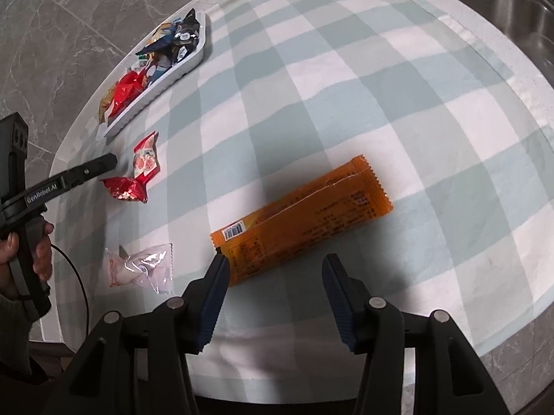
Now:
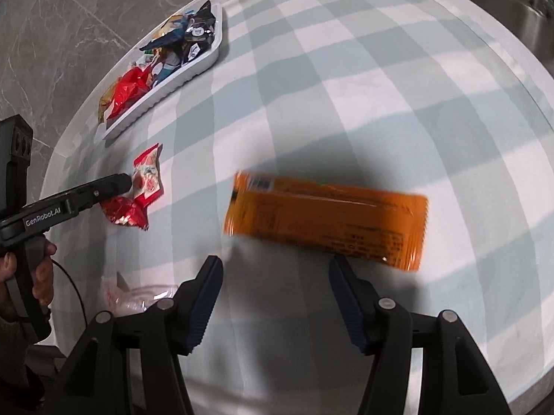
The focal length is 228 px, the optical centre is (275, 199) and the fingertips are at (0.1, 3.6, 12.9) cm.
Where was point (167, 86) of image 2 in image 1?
[160, 84]
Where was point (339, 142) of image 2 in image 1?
[298, 109]
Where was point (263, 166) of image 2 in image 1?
[239, 135]
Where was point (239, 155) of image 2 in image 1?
[220, 130]
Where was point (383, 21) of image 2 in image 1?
[341, 12]
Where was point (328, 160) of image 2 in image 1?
[289, 123]
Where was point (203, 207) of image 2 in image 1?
[193, 174]
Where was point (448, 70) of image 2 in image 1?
[395, 43]
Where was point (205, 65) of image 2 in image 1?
[192, 64]
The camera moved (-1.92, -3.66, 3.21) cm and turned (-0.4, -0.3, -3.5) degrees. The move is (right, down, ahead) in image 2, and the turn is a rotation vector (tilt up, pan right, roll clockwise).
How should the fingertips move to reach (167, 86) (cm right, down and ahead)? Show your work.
Same point in image 1: (160, 84)
Lens distortion: too large to triangulate
Depth ≈ 23.9 cm
Right of the camera ≈ -13.6 cm
Down from the camera ≈ -14.4 cm
Offset = (right, down, depth) - fingertips = (-13.6, -14.4, 23.9) - (0.1, 3.6, 12.9) = (-13.7, -18.0, 11.0) cm
Between the fingers? no
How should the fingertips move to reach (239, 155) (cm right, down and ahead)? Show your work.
Same point in image 1: (220, 130)
Lens distortion: too large to triangulate
Depth ≈ 17.6 cm
Right of the camera = (x - centre x) · depth / focal length = (239 - 275) · 17.6 / 228 = -2.8 cm
Down from the camera = (y - centre y) · depth / focal length = (155 - 199) · 17.6 / 228 = -3.4 cm
Offset = (right, down, depth) - fingertips = (-2.8, -3.4, 17.6) - (0.1, 3.6, 12.9) = (-2.9, -7.0, 4.7) cm
Between the fingers? no
